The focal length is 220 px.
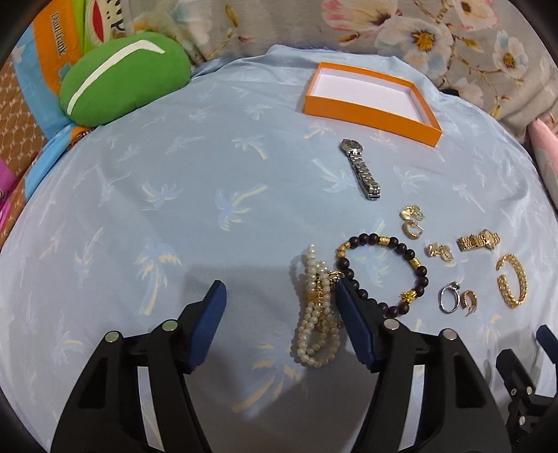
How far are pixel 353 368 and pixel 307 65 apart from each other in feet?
1.710

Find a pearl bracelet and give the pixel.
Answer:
(316, 314)

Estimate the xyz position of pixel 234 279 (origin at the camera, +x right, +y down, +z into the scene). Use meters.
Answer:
(-0.027, 0.034, 0.128)

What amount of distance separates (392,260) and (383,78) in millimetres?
416

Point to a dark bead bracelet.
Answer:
[384, 275]

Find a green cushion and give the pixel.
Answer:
[122,77]

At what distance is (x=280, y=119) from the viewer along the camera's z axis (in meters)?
0.259

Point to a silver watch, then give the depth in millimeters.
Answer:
[361, 169], 187 millimeters

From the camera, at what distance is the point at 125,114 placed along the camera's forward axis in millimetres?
336

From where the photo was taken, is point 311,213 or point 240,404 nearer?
point 240,404

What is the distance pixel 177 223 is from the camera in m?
0.155

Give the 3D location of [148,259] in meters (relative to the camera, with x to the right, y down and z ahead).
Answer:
(-0.095, 0.025, 0.134)

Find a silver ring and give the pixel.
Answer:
[448,296]

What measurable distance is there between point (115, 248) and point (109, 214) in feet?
0.158

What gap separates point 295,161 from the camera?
20.2cm

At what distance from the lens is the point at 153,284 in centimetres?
12.3

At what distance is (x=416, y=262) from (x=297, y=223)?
93 mm

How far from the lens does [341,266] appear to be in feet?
0.427

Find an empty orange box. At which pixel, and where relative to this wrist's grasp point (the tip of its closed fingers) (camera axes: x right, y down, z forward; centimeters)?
(370, 101), offset (16.6, -26.1, 18.6)

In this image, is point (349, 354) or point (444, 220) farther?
point (444, 220)

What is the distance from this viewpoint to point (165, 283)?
124 millimetres

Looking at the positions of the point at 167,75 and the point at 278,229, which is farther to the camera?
the point at 167,75

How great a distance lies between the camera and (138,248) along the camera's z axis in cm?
14.0
